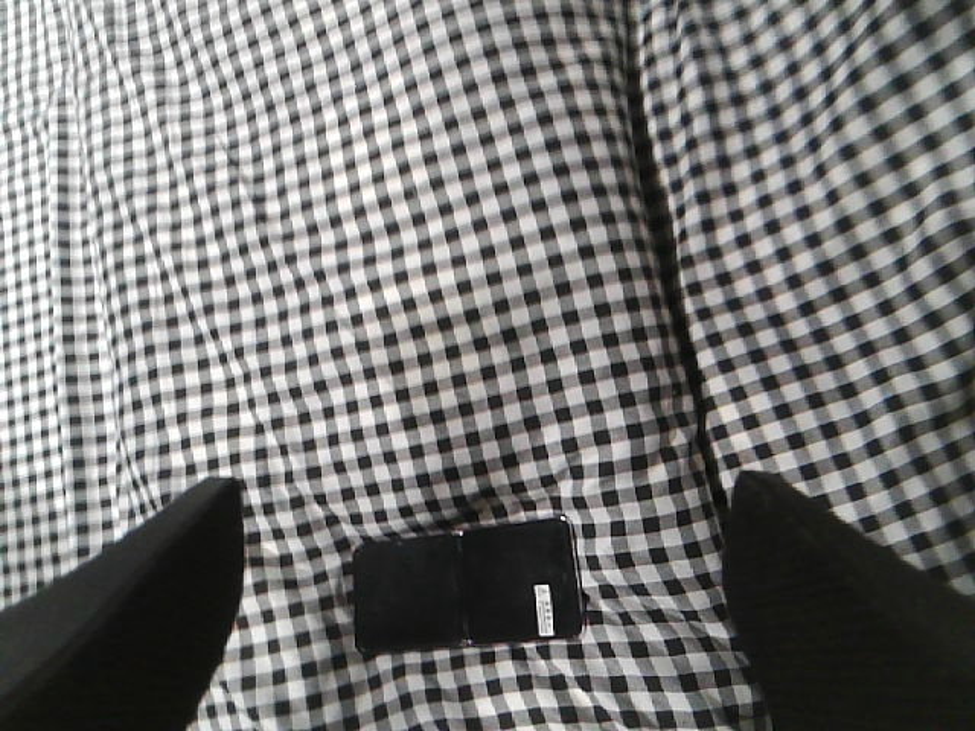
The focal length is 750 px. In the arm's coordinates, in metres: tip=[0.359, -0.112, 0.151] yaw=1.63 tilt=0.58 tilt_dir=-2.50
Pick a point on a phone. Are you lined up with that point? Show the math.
Phone: pixel (468, 588)
Where the gripper would land: (679, 456)
Offset right in the picture ≈ -0.145 m
Offset up in the picture ≈ -0.097 m
Picture right, in the arm's axes = (cos(yaw), sin(yaw)) = (cos(1.63), sin(1.63)) = (-0.059, 0.998)
Picture up, in the arm's axes = (-sin(yaw), cos(yaw)) = (-0.998, -0.059)
Move = offset right × picture right + offset up × picture up = -0.145 × (-0.059, 0.998) + (-0.097) × (-0.998, -0.059) = (0.105, -0.139) m
Goal = tip + move = (0.359, -0.112) + (0.105, -0.139) = (0.464, -0.251) m
Distance to move = √(0.105² + (-0.139)²) = 0.174 m
Lined up (within 0.02 m)? 0.174 ≥ 0.02, so no
